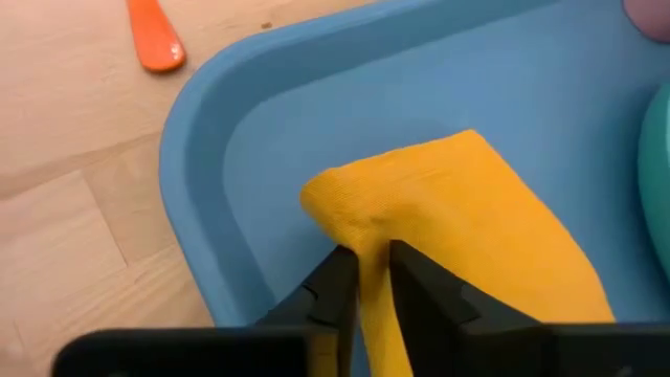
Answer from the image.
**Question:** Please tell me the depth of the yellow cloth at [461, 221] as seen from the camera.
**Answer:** approx. 5.0 in

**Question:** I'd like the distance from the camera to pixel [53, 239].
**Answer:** approx. 5.4 in

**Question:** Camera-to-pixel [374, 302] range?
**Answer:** approx. 4.3 in

